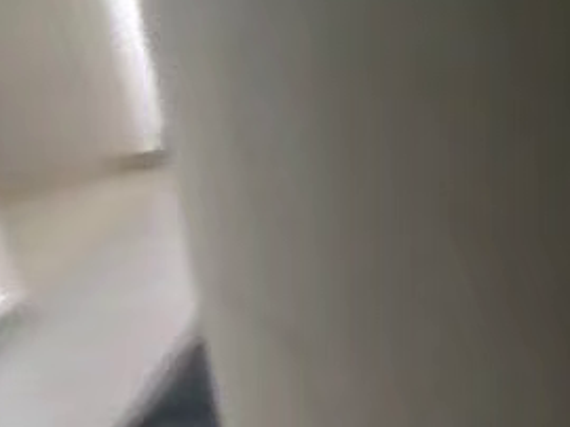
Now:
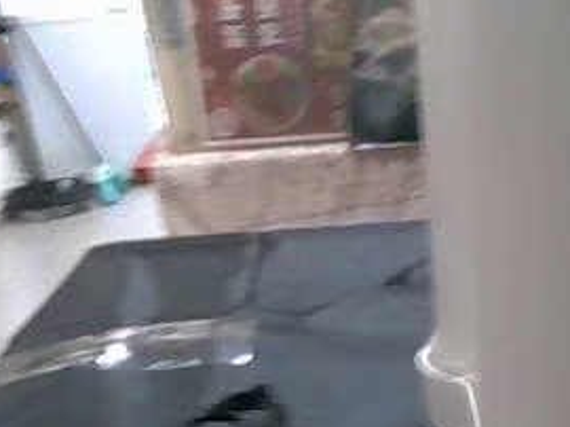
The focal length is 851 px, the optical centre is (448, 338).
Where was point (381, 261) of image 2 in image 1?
hidden
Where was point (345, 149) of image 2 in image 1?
hidden
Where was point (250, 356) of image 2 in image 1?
hidden
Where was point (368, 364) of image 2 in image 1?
hidden
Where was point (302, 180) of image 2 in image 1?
hidden
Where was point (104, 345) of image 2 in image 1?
hidden
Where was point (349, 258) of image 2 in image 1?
hidden
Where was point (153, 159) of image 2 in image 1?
hidden
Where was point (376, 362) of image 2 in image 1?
hidden
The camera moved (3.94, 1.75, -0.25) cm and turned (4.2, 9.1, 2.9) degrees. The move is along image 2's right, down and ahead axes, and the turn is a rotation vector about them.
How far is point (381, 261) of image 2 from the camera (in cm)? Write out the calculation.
Same point in image 1: hidden, so can't triangulate
Depth: about 63.0 cm
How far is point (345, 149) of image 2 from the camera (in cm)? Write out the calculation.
Same point in image 1: hidden, so can't triangulate
Depth: about 107.4 cm
